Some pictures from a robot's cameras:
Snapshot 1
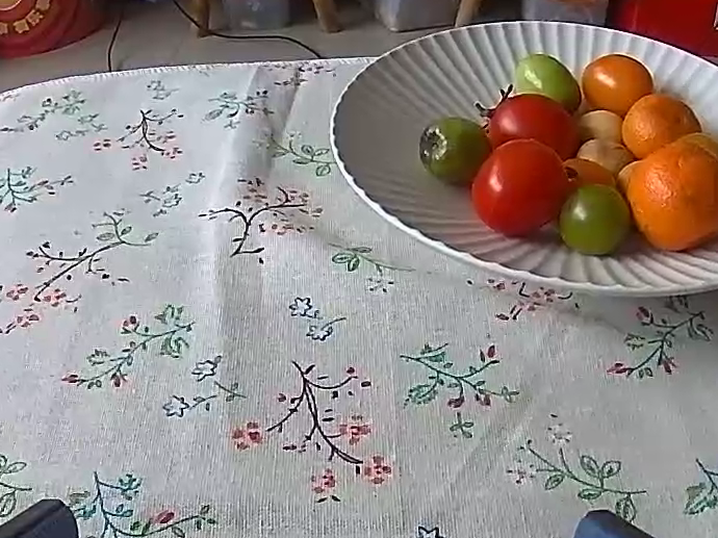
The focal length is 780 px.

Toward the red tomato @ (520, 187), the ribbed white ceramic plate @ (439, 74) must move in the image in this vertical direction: down.
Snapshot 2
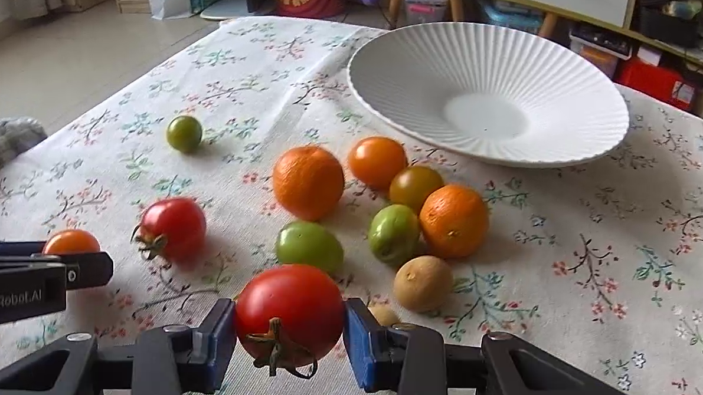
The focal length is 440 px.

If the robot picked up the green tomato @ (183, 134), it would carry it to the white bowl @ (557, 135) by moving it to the right in the frame.
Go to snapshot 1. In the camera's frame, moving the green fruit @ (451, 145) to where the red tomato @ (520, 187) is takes 2.1 centimetres to the right, 2.2 centimetres down and 2.7 centimetres back.
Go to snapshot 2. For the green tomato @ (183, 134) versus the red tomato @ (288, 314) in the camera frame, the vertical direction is up.
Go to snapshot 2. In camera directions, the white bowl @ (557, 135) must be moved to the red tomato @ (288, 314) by 18.7 centimetres to the left, 8.0 centimetres down and 13.9 centimetres back.
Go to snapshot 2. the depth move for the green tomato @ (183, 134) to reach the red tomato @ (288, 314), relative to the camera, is closer
